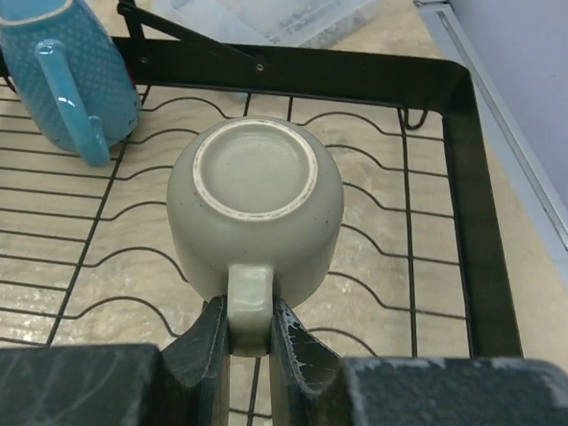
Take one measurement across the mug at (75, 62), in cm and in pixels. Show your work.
True size ≈ 7.3 cm
Opposite edges: (19, 96), (112, 40)
Size in pixels = √((112 − 19)² + (96 − 40)²) = 109 px
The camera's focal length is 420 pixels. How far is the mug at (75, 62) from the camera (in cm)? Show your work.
Depth = focal length × true size ÷ size in pixels = 420 × 7.3 ÷ 109 = 28.1 cm
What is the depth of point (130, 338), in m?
0.253
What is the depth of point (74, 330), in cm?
25.6
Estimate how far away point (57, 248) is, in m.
0.290
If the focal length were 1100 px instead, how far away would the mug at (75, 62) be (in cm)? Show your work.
Depth = focal length × true size ÷ size in pixels = 1100 × 7.3 ÷ 109 = 73.7 cm
